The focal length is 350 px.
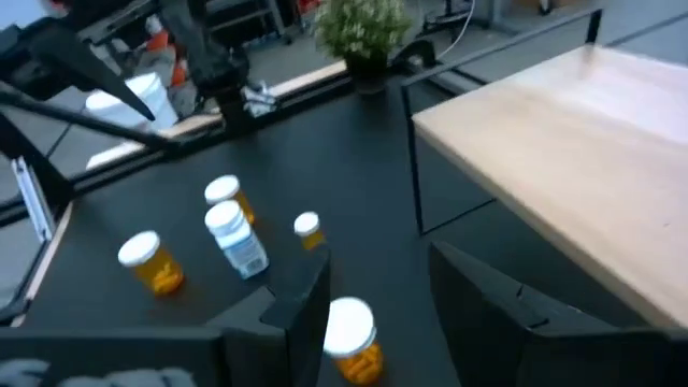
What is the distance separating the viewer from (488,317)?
0.226 feet

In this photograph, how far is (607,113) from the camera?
0.24m

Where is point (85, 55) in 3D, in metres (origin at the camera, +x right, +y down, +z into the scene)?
(-0.183, -0.099, 0.242)

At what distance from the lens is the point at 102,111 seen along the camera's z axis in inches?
77.13

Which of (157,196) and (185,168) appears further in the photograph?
(185,168)

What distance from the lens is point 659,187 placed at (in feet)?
0.61

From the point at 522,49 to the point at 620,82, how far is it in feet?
9.20

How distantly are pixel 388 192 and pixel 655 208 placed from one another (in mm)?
303

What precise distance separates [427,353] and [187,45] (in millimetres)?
577

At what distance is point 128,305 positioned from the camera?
1.373 feet

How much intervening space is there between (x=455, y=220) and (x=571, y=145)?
18.4 cm

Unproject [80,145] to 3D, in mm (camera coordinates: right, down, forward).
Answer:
(-2248, -421, 2915)

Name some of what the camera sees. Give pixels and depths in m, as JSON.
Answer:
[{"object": "mid-mat bottle", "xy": [349, 339], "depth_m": 0.248}]

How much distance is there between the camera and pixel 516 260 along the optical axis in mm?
342

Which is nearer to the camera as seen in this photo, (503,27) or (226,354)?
(226,354)

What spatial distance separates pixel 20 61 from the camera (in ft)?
0.81

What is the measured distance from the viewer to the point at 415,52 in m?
0.74

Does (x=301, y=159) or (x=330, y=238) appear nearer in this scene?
(x=330, y=238)
